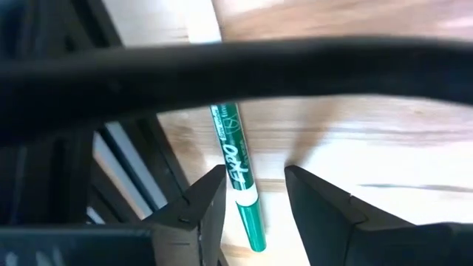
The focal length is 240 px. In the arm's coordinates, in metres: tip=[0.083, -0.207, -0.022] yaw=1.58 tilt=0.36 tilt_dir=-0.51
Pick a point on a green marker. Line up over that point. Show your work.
Green marker: at (238, 177)
Where the gripper would land: (260, 177)
Offset right in the picture ≈ -0.009 m
Offset up in the picture ≈ 0.007 m
Picture right, in the arm's axes = (cos(yaw), sin(yaw)) = (cos(1.58), sin(1.58)) = (-0.009, 1.000)
Picture up, in the arm's axes = (-sin(yaw), cos(yaw)) = (-1.000, -0.009)
Move = offset right × picture right + offset up × picture up = -0.009 × (-0.009, 1.000) + 0.007 × (-1.000, -0.009) = (-0.007, -0.009) m
Goal = tip + move = (0.083, -0.207) + (-0.007, -0.009) = (0.076, -0.216) m
Length of the move = √((-0.007)² + (-0.009)²) = 0.011 m
Lined up before moving (within 0.02 m)? 0.011 < 0.02, so yes
